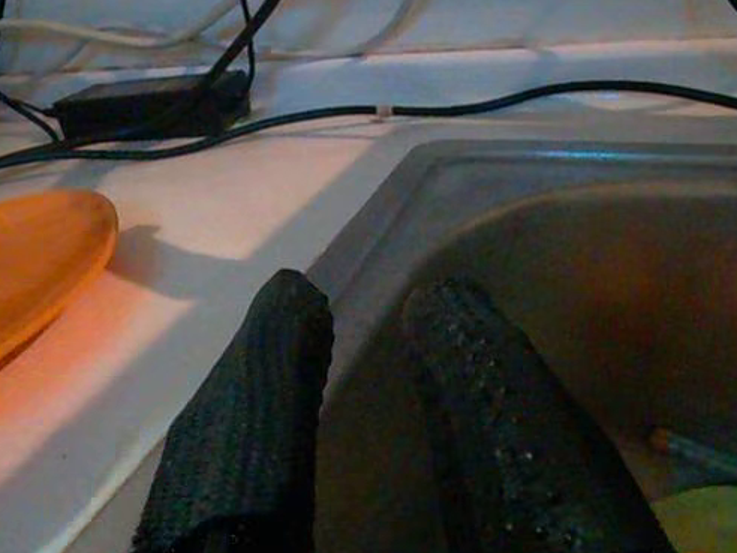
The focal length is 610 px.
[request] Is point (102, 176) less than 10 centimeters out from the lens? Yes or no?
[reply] no
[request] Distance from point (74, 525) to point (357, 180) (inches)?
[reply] 8.0 inches
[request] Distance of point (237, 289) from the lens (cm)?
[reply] 21.8 centimeters
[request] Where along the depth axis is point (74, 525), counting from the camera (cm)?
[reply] 13.3 centimeters
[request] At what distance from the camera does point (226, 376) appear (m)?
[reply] 0.073 meters
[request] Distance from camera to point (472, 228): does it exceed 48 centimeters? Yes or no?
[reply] no
